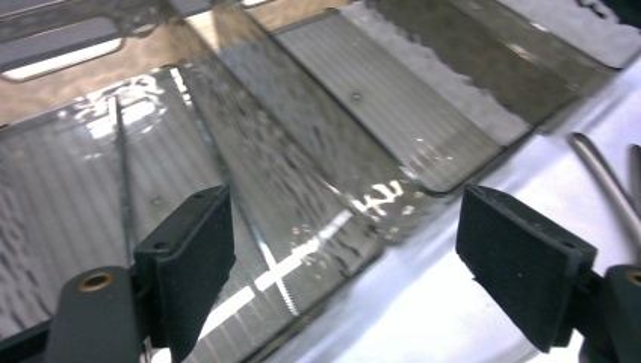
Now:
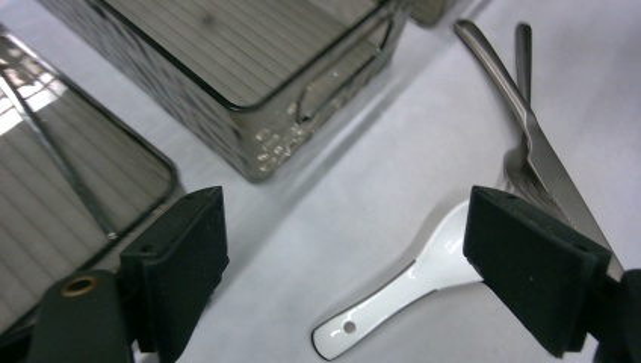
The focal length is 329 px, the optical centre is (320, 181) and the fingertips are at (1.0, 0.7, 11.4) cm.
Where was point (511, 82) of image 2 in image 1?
[627, 198]
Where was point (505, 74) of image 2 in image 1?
[621, 190]
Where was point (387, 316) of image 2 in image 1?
out of view
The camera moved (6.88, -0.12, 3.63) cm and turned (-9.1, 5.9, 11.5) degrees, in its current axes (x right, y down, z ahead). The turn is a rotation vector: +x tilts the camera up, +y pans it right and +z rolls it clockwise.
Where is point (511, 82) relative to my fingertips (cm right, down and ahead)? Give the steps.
Same point in image 1: (627, 198)
Lens distortion: small
With the camera's turn undone = (627, 198) rotated by (9.1, -5.9, -11.5) degrees = (566, 92)
Shift in x = 566 − 511 = 55 px
Pixels from centre = 566 − 320 = 246 px
Depth = (focal length × move right − pixels from centre × move ahead) / shift = (329 × 6.88 − 246 × 3.63) / 55 = (2263.52 − 892.98) / 55 = 1370.54 / 55 = 24.9 cm
Right of the camera ≈ 14.6 cm
Down from the camera ≈ -7.6 cm
Offset = (right, down, depth) − fingertips = (14.6, -7.6, 24.9) − (1.0, 0.7, 11.4) = (13.6, -8.3, 13.5) cm
Between the fingers? no
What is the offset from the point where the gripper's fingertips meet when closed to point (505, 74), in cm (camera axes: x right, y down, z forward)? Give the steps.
Same point in image 1: (621, 190)
Lens distortion: small
With the camera's turn undone = (621, 190) rotated by (9.1, -5.9, -11.5) degrees = (561, 86)
Shift in x = 561 − 505 = 56 px
Pixels from centre = 561 − 320 = 241 px
Depth = (focal length × move right − pixels from centre × move ahead) / shift = (329 × 6.88 − 241 × 3.63) / 56 = (2263.52 − 874.83) / 56 = 1388.69 / 56 = 24.8 cm
Right of the camera ≈ 14.1 cm
Down from the camera ≈ -8.2 cm
Offset = (right, down, depth) − fingertips = (14.1, -8.2, 24.8) − (1.0, 0.7, 11.4) = (13.1, -8.9, 13.4) cm
Between the fingers? no
